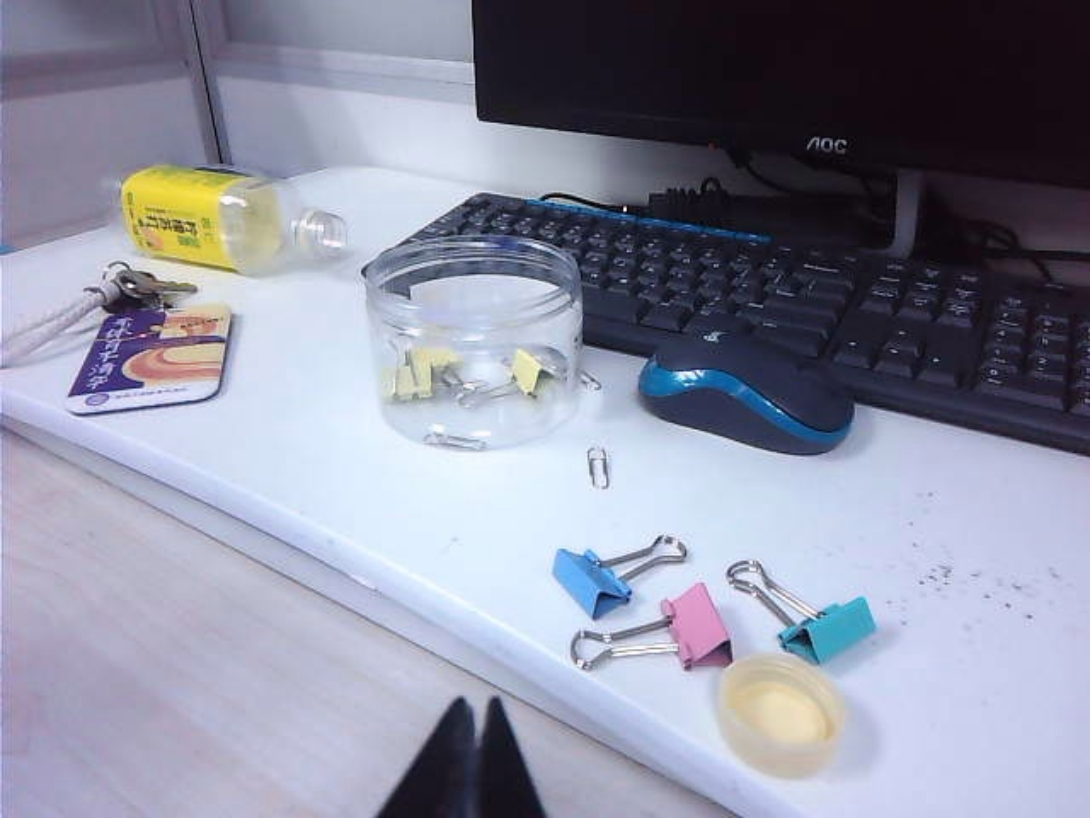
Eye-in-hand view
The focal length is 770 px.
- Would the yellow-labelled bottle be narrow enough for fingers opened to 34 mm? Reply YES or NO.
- NO
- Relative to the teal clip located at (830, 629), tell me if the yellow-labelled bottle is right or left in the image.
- left
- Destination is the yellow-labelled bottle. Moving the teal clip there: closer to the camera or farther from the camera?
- farther
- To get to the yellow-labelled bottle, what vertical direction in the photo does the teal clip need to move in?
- up
